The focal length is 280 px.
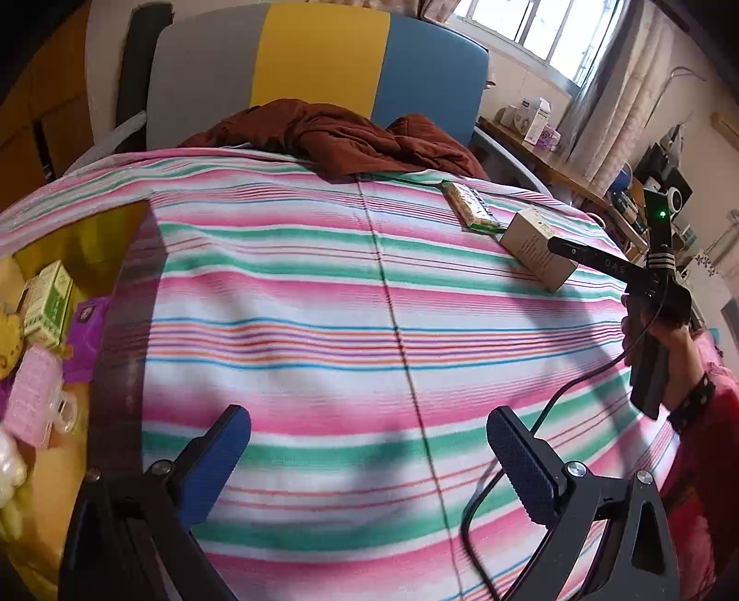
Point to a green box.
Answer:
(50, 301)

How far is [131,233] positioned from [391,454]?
207mm

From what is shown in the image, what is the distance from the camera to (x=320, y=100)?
2.122ft

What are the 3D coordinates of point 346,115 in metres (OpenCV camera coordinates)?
(-0.028, -0.268, 0.295)

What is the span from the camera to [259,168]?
11.56 inches

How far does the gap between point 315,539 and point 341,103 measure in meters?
0.952

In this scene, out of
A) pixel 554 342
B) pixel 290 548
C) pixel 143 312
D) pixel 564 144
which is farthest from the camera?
pixel 564 144

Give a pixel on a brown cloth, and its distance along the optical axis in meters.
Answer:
(342, 134), 0.289 meters

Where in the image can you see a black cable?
(478, 505)

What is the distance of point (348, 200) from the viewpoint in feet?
0.925

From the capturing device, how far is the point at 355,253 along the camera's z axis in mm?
234

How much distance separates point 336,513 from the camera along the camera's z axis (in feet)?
0.390

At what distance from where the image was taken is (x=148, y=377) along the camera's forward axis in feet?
0.436

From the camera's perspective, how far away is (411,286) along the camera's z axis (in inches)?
8.92

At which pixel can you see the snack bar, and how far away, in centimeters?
[470, 205], 31.8 centimeters

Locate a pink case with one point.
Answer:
(33,393)

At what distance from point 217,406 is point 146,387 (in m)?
0.051

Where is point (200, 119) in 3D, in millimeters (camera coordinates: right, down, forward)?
(-518, -631, 589)

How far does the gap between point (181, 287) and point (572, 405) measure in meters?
0.332

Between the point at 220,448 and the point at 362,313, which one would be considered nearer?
the point at 220,448

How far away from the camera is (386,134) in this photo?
0.331 meters

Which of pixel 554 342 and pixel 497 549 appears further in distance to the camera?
pixel 554 342
